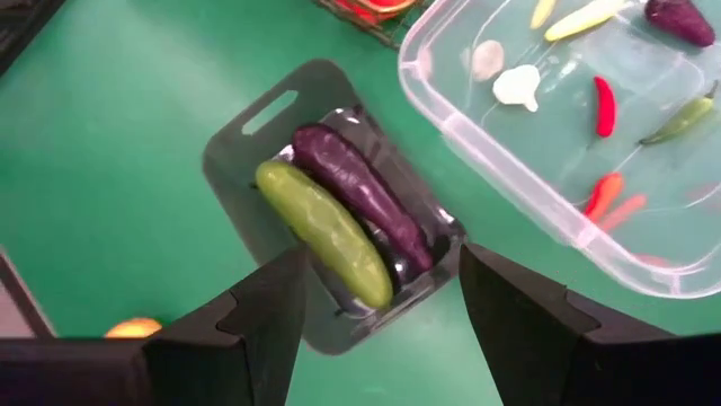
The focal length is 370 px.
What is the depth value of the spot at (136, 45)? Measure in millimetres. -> ~440 mm
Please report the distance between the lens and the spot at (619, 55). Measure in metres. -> ~0.312 m
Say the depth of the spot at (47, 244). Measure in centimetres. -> ~43.4 cm
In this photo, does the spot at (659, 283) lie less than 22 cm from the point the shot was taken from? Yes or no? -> Yes
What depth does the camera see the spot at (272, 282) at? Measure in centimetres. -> ~7.9 cm
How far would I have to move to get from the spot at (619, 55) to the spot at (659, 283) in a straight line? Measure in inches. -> ~9.4 in
